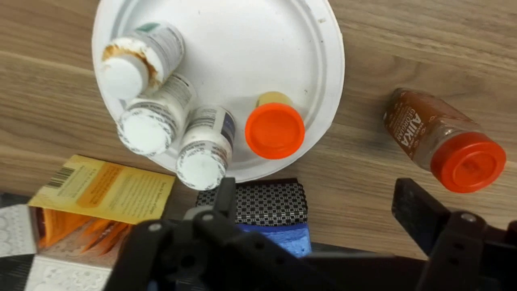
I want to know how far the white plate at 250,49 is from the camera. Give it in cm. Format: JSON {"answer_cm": 26.7}
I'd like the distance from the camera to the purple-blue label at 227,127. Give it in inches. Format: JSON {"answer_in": 10.6}
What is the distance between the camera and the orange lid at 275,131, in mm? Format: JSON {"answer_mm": 249}
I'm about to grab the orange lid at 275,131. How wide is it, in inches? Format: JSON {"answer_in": 2.0}
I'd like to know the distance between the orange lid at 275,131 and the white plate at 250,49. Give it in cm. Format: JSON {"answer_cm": 8.0}
